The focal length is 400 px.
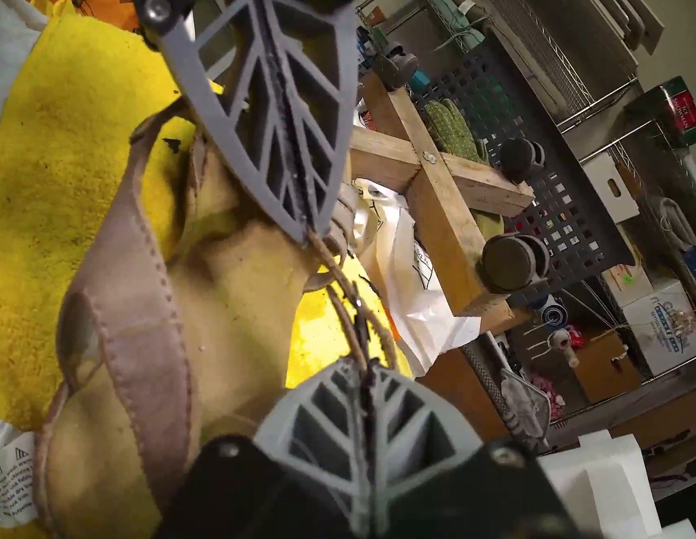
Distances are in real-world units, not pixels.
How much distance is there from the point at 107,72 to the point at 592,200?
0.704m

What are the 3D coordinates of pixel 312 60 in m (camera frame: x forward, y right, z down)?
(0.119, -0.011, -0.065)

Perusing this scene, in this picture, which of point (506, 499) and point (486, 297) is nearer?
point (506, 499)

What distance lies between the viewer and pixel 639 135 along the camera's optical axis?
1.800 metres

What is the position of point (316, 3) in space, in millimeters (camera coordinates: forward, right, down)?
(109, -10, -78)

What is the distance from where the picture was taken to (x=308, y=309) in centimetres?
22.7

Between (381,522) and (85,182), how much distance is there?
0.163 metres

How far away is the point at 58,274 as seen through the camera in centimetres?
13.8

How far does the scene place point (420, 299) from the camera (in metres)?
0.417

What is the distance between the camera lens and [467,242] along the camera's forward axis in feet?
1.114

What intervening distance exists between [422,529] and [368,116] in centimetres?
48.8

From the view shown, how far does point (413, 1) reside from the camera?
2.313 m

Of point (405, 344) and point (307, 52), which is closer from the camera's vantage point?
point (307, 52)

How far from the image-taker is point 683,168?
1.672m

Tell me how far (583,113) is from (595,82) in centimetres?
17.3

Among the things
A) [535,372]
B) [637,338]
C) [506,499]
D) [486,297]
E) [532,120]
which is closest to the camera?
[506,499]

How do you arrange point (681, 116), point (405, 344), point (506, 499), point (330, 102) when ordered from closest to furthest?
point (506, 499) < point (330, 102) < point (405, 344) < point (681, 116)

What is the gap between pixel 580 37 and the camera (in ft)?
6.222

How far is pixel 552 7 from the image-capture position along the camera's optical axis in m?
1.949

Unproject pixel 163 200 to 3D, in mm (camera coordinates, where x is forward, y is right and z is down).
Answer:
(169, -80, -30)

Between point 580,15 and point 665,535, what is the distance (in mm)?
2276

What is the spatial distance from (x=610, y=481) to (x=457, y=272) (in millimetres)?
820
